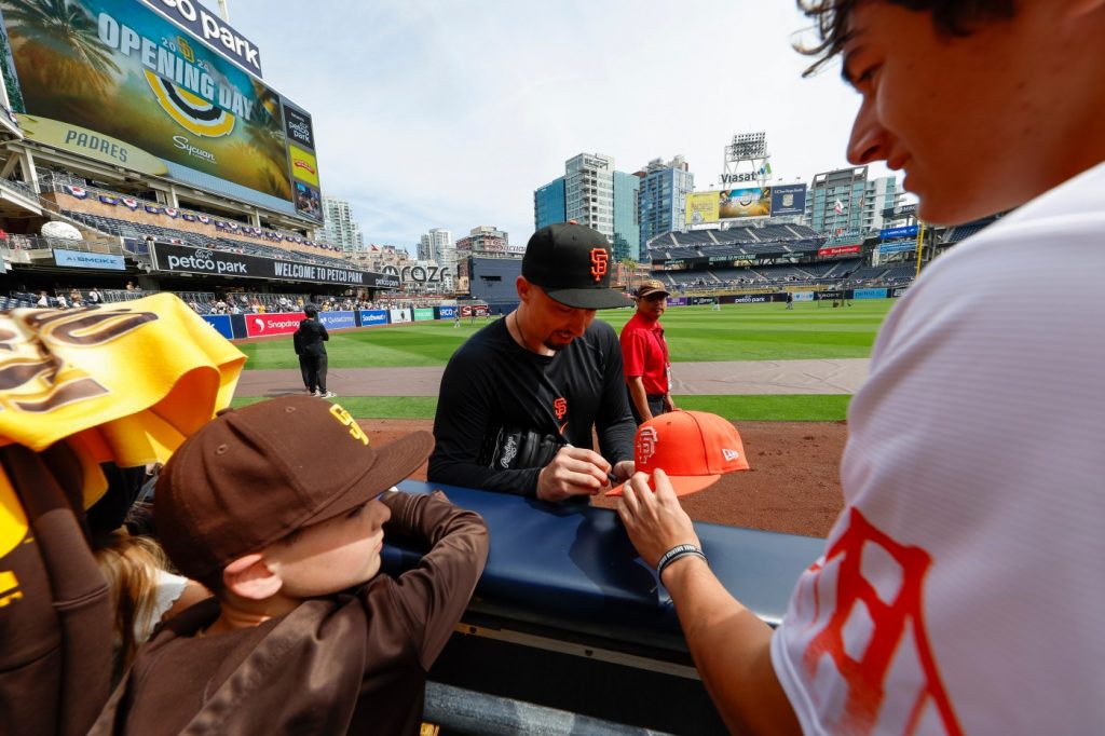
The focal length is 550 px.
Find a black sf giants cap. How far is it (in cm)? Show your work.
Location: (572, 267)
Edges: (533, 236), (628, 305)
Size in pixels = sqrt((628 - 533)^2 + (305 - 236)^2) = 117 px
Real size: about 20.4 cm
Depth = focal length * real size / size in pixels = 550 * 20.4 / 117 = 95.9 cm
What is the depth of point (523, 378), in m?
1.002
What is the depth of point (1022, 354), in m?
0.375
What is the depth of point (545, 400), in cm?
102.2
